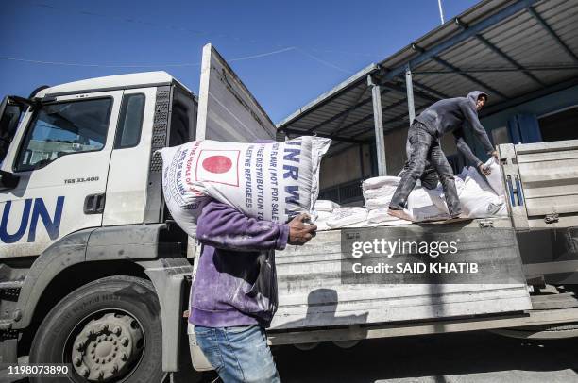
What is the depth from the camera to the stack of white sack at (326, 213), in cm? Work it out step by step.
Edges: (326, 199), (326, 230)
Real span across the line of sight ≈ 28.3 cm
Apparent span = 230 − 199 = 31 px
Focal length ≈ 330 px
Depth = focal length × real span ÷ apparent span = 330 × 28.3 ÷ 31 = 301.3 cm
